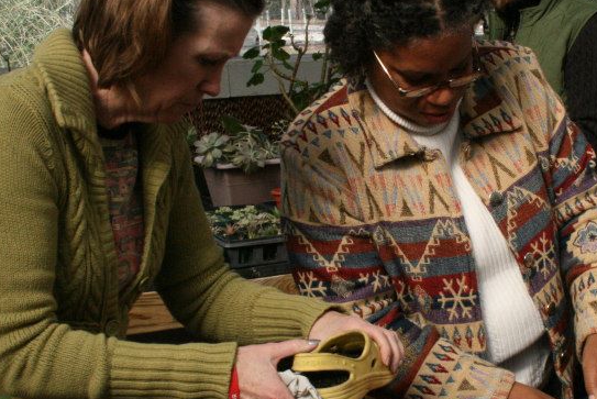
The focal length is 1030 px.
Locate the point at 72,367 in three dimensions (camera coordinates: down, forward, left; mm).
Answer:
(209, 1294, 279)

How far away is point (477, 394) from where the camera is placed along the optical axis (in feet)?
5.10

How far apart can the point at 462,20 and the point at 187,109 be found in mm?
441

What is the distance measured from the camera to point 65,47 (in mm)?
1421

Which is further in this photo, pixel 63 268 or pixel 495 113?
pixel 495 113

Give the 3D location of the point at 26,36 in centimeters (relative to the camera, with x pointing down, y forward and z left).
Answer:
(-64, 414, 106)

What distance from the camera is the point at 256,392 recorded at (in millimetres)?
1274

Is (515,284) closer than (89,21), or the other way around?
(89,21)

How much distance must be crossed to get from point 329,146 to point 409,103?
149mm

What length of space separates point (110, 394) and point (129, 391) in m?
0.02

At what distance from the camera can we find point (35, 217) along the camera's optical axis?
1299mm

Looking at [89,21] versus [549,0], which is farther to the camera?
[549,0]

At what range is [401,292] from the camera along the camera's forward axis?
5.52ft

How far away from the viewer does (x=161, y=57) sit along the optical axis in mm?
1395

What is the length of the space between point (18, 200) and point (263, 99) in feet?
10.4

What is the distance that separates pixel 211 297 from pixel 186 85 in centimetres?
40

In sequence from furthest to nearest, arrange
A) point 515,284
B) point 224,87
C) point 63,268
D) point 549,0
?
point 224,87 → point 549,0 → point 515,284 → point 63,268

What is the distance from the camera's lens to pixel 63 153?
4.49 feet

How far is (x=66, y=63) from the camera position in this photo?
1.40m

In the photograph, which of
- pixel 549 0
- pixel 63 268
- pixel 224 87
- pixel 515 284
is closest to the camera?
pixel 63 268

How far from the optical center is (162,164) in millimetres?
1536

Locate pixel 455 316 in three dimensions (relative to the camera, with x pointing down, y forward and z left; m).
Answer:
(0.19, 1.66, -0.26)

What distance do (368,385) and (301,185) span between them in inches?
17.6
